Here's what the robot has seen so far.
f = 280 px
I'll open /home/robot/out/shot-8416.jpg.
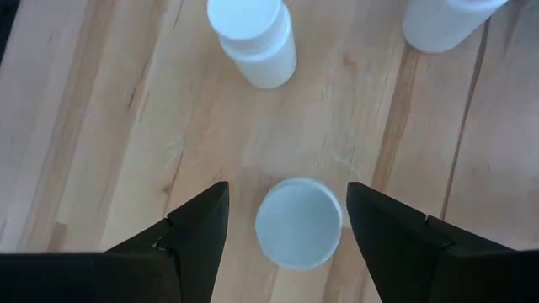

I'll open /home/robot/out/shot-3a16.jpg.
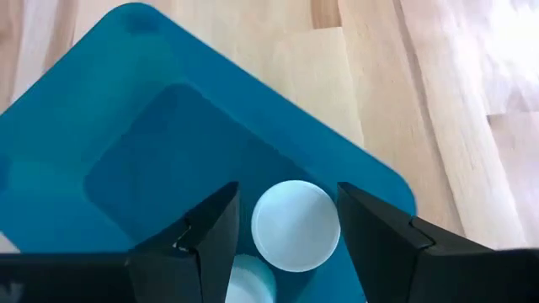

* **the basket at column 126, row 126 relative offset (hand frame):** Left by 11.4cm, up by 0.1cm, forward by 9.7cm.
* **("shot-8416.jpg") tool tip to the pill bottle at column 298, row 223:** 1.1cm.
